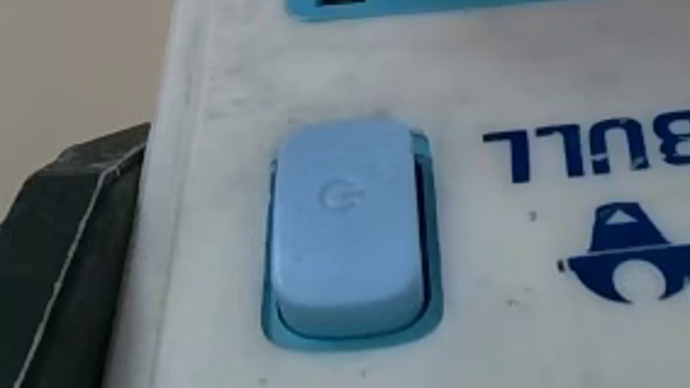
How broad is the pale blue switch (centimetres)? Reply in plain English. Side to side, the width of the pale blue switch is about 1.0 centimeters.
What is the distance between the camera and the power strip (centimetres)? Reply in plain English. In camera coordinates, the power strip has a depth of 8.6 centimeters.
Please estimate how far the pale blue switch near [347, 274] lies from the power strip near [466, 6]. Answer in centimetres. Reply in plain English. The estimated distance from the power strip near [466, 6] to the pale blue switch near [347, 274] is 3.0 centimeters.
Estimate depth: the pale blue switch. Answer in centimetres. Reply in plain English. The pale blue switch is at a depth of 6.6 centimeters.
